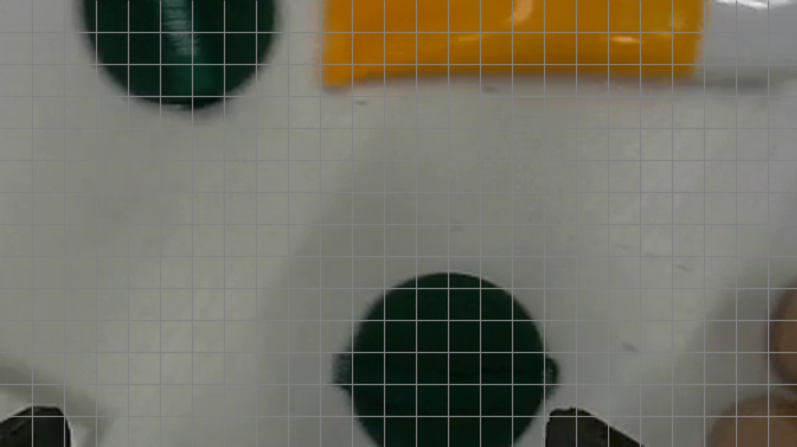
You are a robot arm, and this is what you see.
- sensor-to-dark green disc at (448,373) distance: 233 millimeters
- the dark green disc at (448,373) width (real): 53 millimeters
